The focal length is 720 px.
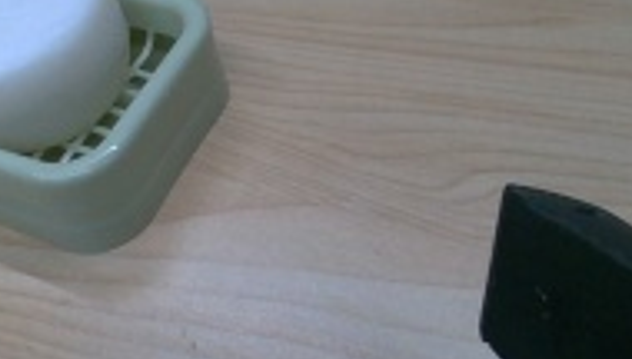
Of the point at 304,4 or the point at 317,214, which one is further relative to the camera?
the point at 304,4

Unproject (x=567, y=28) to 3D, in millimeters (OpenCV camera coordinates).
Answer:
(79, -49, 257)

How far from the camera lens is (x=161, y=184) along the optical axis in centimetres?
21.4

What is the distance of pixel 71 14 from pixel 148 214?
0.204ft

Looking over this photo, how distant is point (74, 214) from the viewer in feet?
0.64

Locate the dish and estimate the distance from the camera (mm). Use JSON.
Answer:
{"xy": [134, 181], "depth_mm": 201}

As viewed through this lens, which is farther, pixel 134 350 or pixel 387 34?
pixel 387 34

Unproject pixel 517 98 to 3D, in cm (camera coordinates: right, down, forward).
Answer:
(6.0, -2.5, 23.9)

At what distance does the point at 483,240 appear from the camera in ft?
0.68

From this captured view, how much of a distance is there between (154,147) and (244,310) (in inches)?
2.12

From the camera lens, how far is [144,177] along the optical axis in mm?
206

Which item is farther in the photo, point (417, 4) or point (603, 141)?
point (417, 4)

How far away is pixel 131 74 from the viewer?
232 millimetres

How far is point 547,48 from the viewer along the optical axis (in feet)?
0.83

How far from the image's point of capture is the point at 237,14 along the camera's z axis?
0.27 m

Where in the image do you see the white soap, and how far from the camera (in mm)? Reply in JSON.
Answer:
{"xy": [18, 41], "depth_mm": 192}

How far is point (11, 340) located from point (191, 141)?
82mm

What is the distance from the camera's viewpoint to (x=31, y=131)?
0.20m

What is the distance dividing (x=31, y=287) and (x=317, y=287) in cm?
8.3
